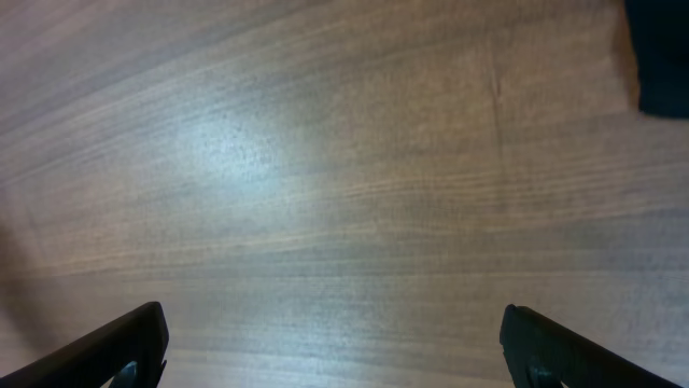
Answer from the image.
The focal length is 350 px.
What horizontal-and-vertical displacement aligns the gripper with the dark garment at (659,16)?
141mm to the right and 78mm up should do it.

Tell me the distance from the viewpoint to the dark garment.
That's 155mm.

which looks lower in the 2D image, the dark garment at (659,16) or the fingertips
The fingertips are lower in the 2D image.

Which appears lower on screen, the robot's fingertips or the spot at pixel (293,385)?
The spot at pixel (293,385) is lower in the photo.

